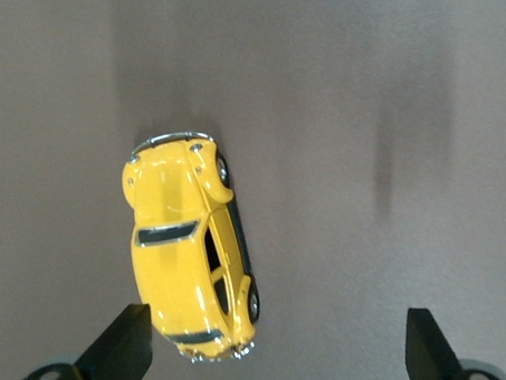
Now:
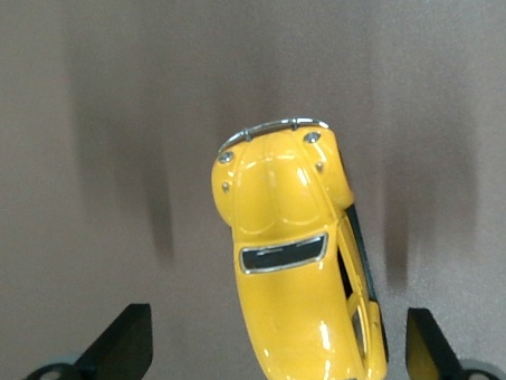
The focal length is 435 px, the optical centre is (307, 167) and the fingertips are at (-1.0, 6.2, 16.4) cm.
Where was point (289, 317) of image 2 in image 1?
[167, 280]
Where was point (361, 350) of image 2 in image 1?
[224, 308]
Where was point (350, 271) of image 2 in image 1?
[219, 249]
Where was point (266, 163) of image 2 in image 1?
[160, 165]
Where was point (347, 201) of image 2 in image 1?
[223, 197]
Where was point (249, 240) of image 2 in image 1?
[144, 222]
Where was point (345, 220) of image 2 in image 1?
[222, 210]
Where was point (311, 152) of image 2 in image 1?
[194, 159]
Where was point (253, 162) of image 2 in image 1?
[151, 164]
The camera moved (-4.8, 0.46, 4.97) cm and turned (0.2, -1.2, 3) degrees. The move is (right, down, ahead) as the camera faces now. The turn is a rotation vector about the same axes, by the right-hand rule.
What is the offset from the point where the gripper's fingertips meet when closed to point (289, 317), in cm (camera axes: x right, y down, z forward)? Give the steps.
Same point in image 1: (167, 280)
Lens distortion: small
With the camera's turn undone = (167, 280) rotated by (-0.2, 1.2, -3) degrees = (183, 288)
Parallax in x = 183 - 289 = -106 px
Pixels from centre = 183 - 307 = -124 px
Depth = (focal length * move right - pixels from centre * move ahead) / parallax = (435 * (-4.8) - (-124) * 4.97) / (-106) = (-2088 - (-616.28)) / (-106) = -1471.72 / (-106) = 13.9 cm
Right of the camera = (x - centre x) * depth / focal length = (289 - 307) * 13.9 / 435 = -0.6 cm
Down from the camera = (y - centre y) * depth / focal length = (317 - 167) * 13.9 / 435 = 4.8 cm
From the fingertips = (right, down, depth) - fingertips = (-0.6, 4.8, 13.9) - (-1.0, 6.2, 16.4) = (0.4, -1.4, -2.5) cm
Between the fingers? maybe
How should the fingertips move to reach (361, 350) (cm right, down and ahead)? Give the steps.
Same point in image 1: (224, 308)
Lens distortion: small
With the camera's turn undone = (224, 308) rotated by (-0.2, 1.2, -3) degrees = (241, 313)
Parallax in x = 241 - 361 = -120 px
Pixels from centre = 241 - 307 = -66 px
Depth = (focal length * move right - pixels from centre * move ahead) / parallax = (435 * (-4.8) - (-66) * 4.97) / (-120) = (-2088 - (-328.02)) / (-120) = -1759.98 / (-120) = 14.7 cm
Right of the camera = (x - centre x) * depth / focal length = (361 - 307) * 14.7 / 435 = 1.8 cm
Down from the camera = (y - centre y) * depth / focal length = (350 - 167) * 14.7 / 435 = 6.2 cm
From the fingertips = (right, down, depth) - fingertips = (1.8, 6.2, 14.7) - (-1.0, 6.2, 16.4) = (2.8, 0.0, -1.7) cm
Between the fingers? maybe
